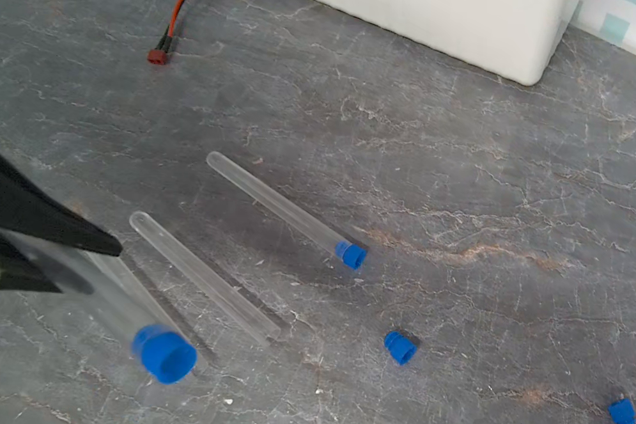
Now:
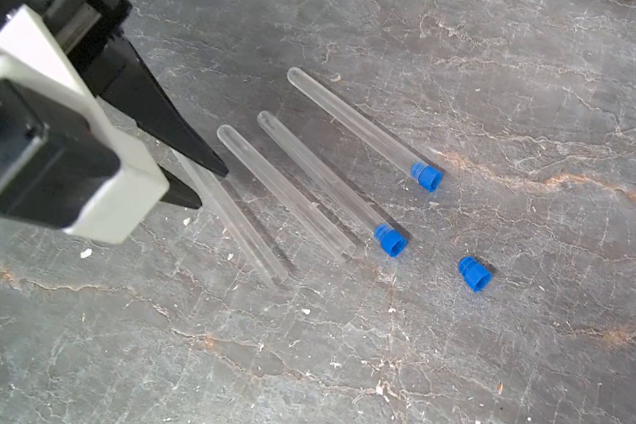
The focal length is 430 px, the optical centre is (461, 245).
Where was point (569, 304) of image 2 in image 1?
[490, 369]
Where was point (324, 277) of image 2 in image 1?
[247, 363]
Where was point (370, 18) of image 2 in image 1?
[291, 102]
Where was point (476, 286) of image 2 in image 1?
[402, 359]
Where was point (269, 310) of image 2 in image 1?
[187, 404]
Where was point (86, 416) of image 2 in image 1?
out of view
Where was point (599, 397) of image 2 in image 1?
out of view
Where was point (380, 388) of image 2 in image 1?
out of view
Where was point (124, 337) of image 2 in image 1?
out of view
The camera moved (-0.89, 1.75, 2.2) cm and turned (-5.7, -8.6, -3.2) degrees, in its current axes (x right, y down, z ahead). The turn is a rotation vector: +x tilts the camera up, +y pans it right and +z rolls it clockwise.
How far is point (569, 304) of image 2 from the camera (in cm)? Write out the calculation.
In image 1: (490, 369)
Lens distortion: small, but non-square pixels can throw off triangulation
Depth ≈ 28.9 cm
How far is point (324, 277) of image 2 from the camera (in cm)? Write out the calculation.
In image 1: (247, 363)
Lens distortion: small, but non-square pixels can throw off triangulation
Depth ≈ 30.0 cm
